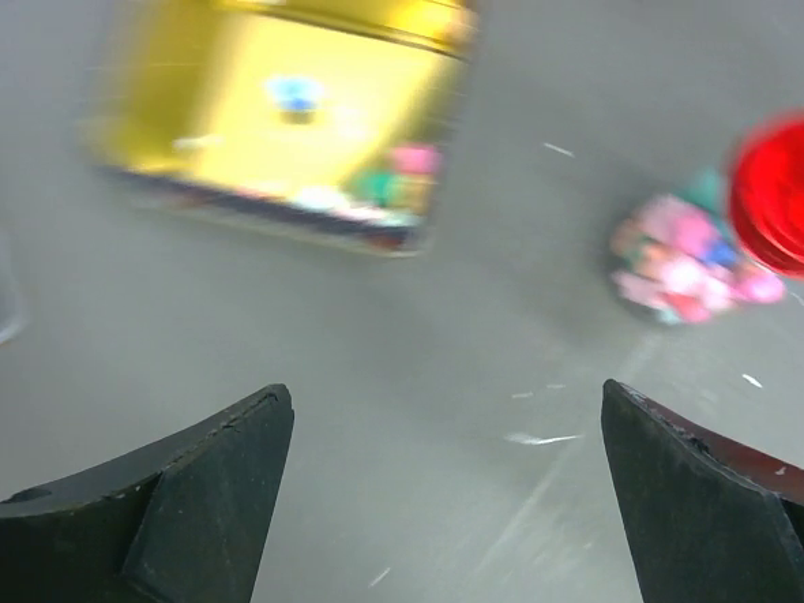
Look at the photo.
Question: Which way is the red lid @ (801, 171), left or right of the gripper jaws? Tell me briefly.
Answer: Hmm, right.

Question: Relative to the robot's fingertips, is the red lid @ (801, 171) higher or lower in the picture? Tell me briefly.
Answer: In the picture, the red lid @ (801, 171) appears higher than the robot's fingertips.

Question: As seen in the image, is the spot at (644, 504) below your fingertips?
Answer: Yes.

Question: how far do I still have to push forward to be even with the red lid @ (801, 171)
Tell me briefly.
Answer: The red lid @ (801, 171): 0.108 m.

